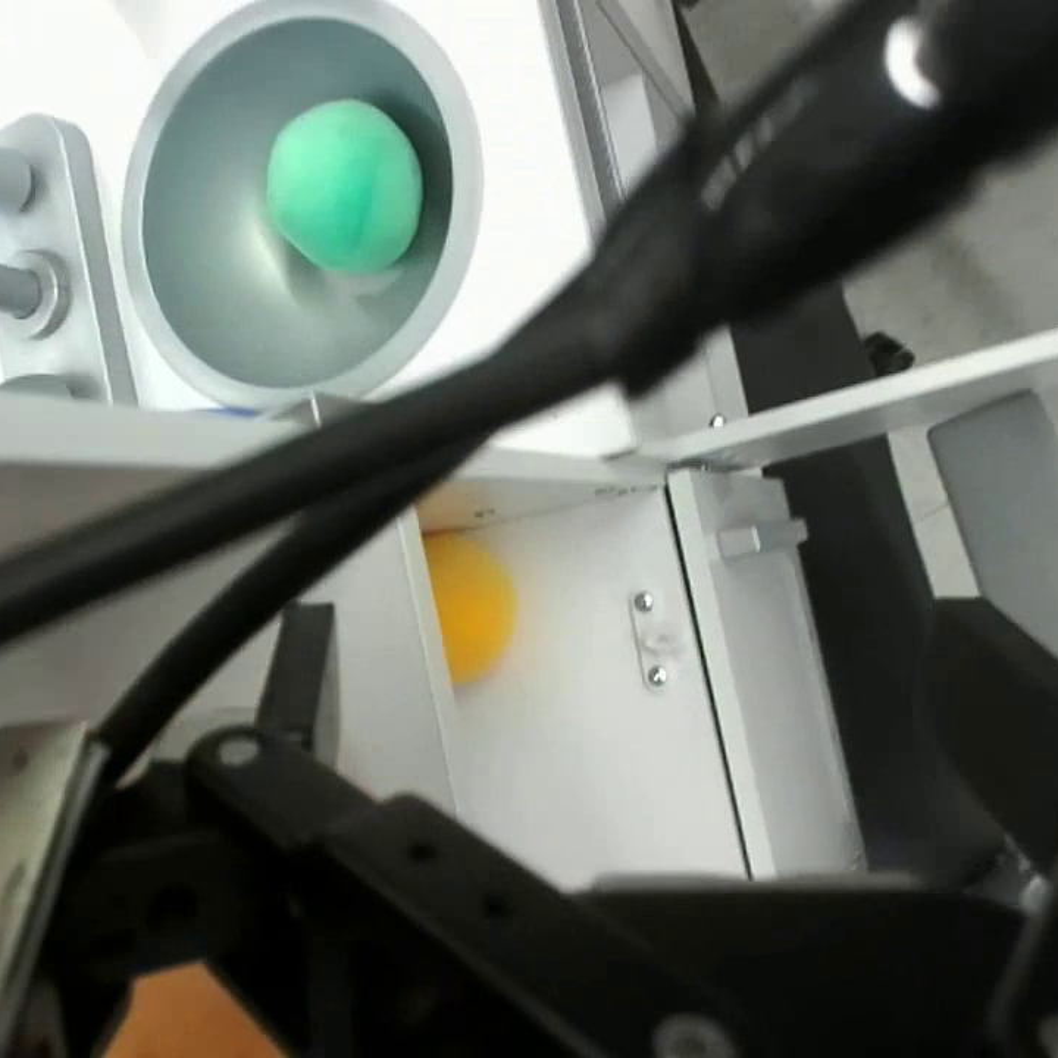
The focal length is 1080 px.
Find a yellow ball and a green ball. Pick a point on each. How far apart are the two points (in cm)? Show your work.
Yellow ball: at (472, 585), depth: about 45.6 cm
Green ball: at (341, 171), depth: about 41.8 cm
Difference across the image: about 17.1 cm
Depth difference = 45.6 - 41.8 = 3.8 cm
Straight-line distance = sqrt(difference across the image^2 + depth difference^2) = sqrt(17.1^2 + 3.8^2) = 17.5 cm
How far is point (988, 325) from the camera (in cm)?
112.1
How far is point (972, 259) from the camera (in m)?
1.127
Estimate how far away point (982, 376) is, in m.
0.408
